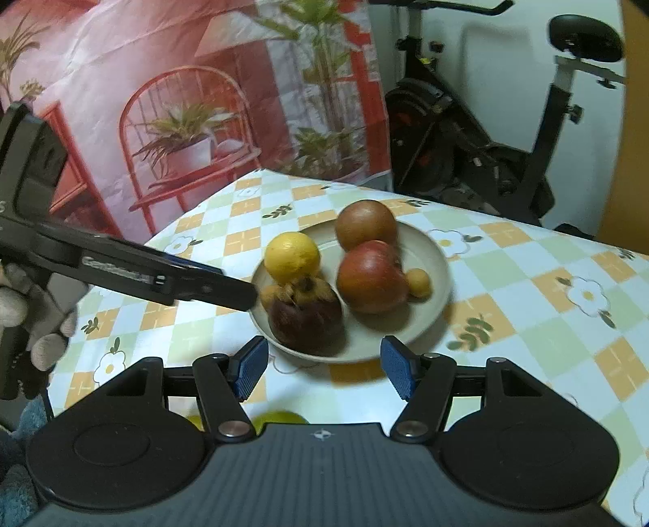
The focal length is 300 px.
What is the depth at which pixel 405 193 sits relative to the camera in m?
1.29

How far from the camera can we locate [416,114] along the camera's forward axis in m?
0.98

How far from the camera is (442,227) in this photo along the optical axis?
0.35 metres

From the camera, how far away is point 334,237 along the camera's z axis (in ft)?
1.16

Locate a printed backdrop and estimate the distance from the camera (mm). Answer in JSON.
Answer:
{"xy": [183, 101], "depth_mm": 712}

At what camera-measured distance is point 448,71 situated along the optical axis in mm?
1029

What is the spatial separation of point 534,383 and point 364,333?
0.19 metres

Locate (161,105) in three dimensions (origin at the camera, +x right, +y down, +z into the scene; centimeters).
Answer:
(-46.2, -46.5, 68.5)

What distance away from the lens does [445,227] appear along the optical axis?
0.35 m

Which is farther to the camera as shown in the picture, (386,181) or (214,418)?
(386,181)

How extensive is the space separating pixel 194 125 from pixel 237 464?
36.65 inches

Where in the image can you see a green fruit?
(280, 418)

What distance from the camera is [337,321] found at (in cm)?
23.4

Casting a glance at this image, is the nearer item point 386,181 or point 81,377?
point 81,377

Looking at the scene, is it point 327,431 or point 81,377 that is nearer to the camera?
point 327,431

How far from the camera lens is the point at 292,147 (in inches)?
37.59

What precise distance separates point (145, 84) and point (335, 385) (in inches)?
34.93

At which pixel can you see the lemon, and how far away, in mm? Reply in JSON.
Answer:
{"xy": [291, 256], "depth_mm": 277}

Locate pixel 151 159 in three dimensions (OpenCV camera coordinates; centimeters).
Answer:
(-51.1, -32.3, 75.5)

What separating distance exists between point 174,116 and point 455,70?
110.3 cm
